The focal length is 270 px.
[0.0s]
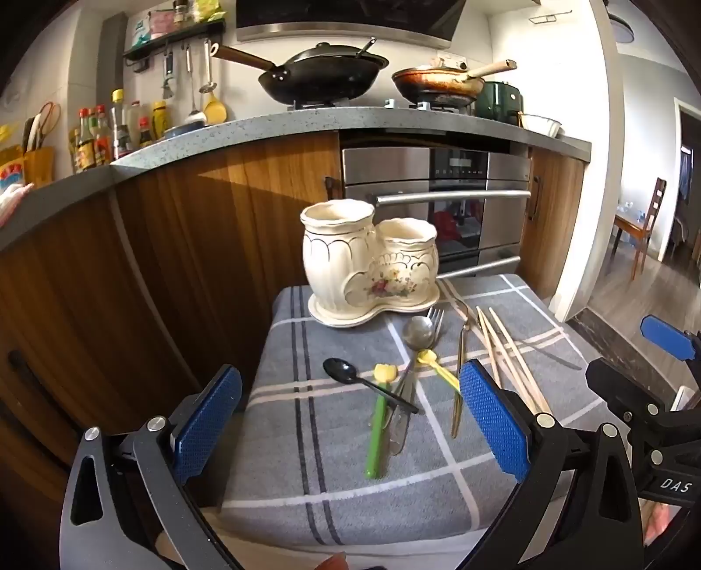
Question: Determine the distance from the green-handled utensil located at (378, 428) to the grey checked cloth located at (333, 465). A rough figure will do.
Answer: About 54mm

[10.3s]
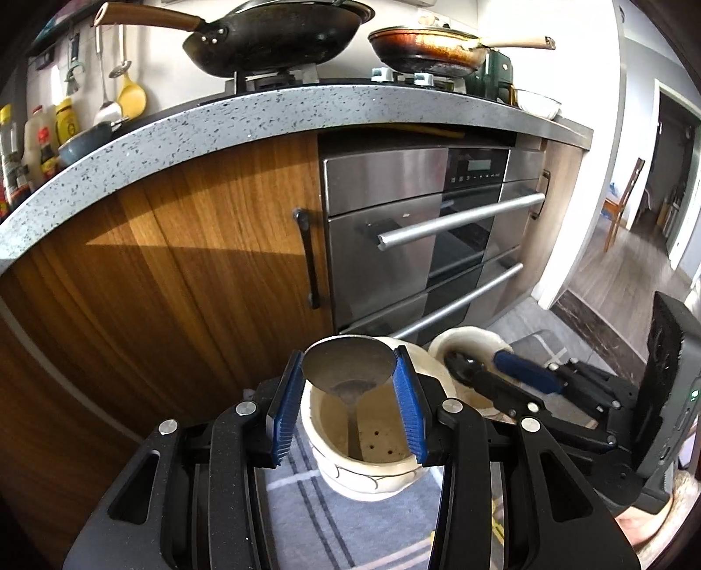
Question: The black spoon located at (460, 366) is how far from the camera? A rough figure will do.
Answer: About 184mm

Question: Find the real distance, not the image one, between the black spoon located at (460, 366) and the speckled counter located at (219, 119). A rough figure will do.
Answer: About 274mm

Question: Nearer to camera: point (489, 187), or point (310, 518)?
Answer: Point (310, 518)

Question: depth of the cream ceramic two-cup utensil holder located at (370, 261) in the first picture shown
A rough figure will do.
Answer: About 302mm

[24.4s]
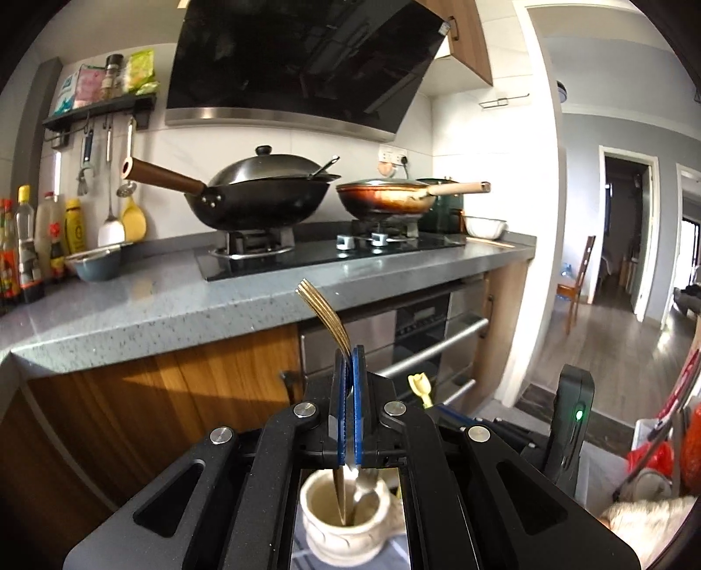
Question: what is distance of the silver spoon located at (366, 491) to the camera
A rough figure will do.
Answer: About 213mm

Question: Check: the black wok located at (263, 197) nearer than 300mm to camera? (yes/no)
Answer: No

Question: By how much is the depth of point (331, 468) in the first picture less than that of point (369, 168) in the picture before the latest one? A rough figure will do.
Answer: 107mm

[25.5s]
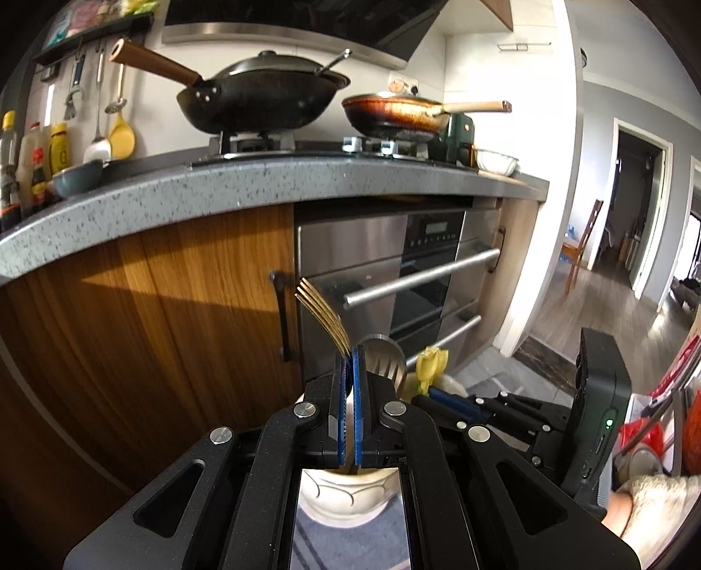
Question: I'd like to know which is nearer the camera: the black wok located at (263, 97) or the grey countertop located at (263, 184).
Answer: The grey countertop

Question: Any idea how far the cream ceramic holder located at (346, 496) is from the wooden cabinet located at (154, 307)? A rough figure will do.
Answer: About 277mm

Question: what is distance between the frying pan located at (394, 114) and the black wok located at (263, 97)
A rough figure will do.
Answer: About 345mm

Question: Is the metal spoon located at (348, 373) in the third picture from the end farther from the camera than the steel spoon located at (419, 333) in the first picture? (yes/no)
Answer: No

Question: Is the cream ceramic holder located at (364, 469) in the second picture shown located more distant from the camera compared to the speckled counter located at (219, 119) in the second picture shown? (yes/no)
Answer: No

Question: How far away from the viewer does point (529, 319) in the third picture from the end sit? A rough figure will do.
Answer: About 1001mm

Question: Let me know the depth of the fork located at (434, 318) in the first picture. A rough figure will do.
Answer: About 355mm

